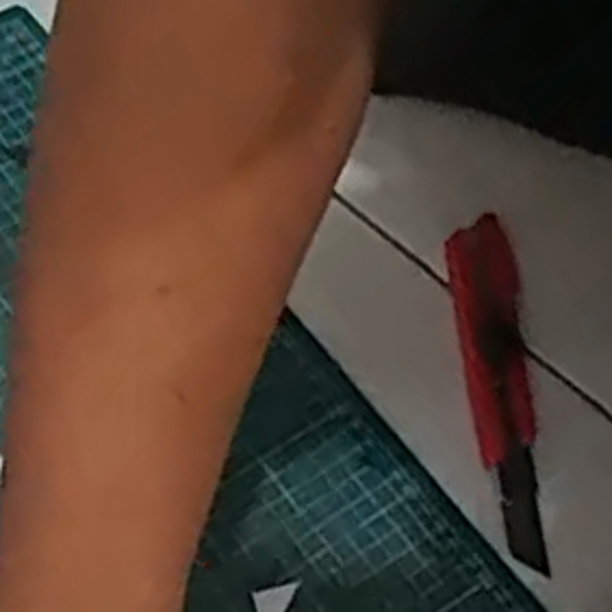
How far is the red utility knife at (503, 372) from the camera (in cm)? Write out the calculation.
Edge pixels: (480, 215), (524, 566)
True size parallel to the image plane ≈ 16.2 cm
Size in the image = √((524 − 480)² + (566 − 215)²) = 354 px
Focal length ≈ 1210 px
Depth = focal length × true size ÷ size in the image = 1210 × 16.2 ÷ 354 = 55.4 cm
